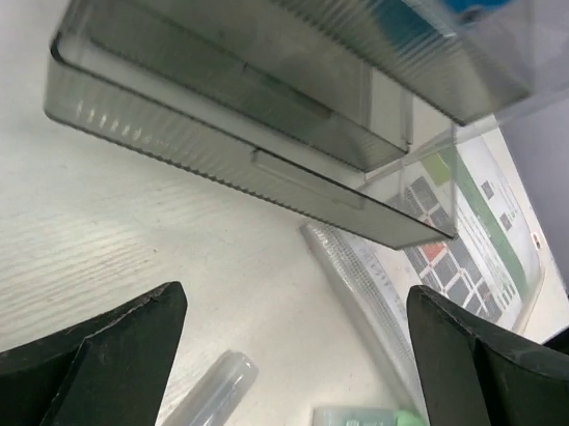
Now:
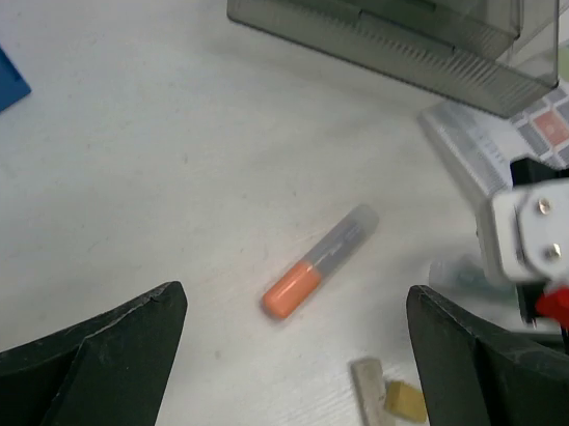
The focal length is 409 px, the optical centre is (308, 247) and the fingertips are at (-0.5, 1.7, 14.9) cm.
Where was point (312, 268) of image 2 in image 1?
out of view
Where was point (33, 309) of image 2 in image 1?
out of view
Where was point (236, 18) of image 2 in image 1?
[59, 117]
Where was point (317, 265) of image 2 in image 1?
out of view
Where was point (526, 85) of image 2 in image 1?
[425, 232]
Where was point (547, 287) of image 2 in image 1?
out of view
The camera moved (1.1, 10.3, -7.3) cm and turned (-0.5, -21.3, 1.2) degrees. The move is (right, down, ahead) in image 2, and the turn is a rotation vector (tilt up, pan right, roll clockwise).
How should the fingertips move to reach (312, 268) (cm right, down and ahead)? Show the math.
Match in image 1: out of view, so can't triangulate
Depth: about 30.7 cm
Right of the camera = (x - centre x) * depth / focal length = (312 - 308) * 30.7 / 409 = 0.3 cm
Down from the camera = (y - centre y) * depth / focal length = (268 - 247) * 30.7 / 409 = 1.6 cm
Offset = (right, down, depth) - fingertips = (0.3, 1.6, 30.7) - (-0.5, 1.7, 14.9) = (0.8, -0.1, 15.8) cm
Would closing now pinch that exact spot? no
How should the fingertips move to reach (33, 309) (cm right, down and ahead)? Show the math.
Match in image 1: out of view, so can't triangulate
Depth: about 26.9 cm
Right of the camera: about -18.3 cm
Down from the camera: about 4.1 cm
Offset = (right, down, depth) - fingertips = (-18.3, 4.1, 26.9) - (-0.5, 1.7, 14.9) = (-17.8, 2.4, 12.0) cm
Would closing now pinch that exact spot? no
